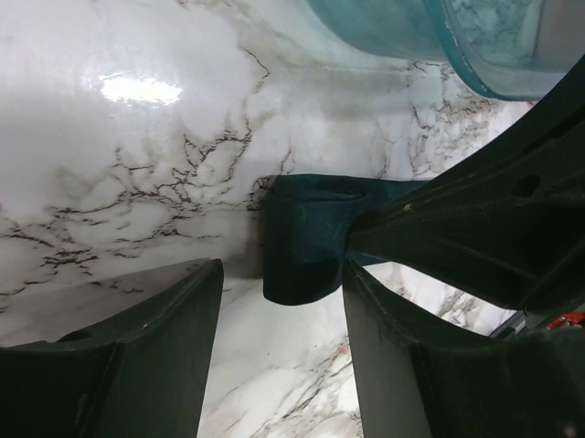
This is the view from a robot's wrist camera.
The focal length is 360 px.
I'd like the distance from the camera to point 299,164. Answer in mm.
174 mm
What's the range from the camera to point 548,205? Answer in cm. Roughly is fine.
12 cm
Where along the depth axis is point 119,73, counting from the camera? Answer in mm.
114 mm
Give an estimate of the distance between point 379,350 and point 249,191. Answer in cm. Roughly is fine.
9 cm
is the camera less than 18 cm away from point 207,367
yes
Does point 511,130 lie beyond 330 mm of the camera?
no
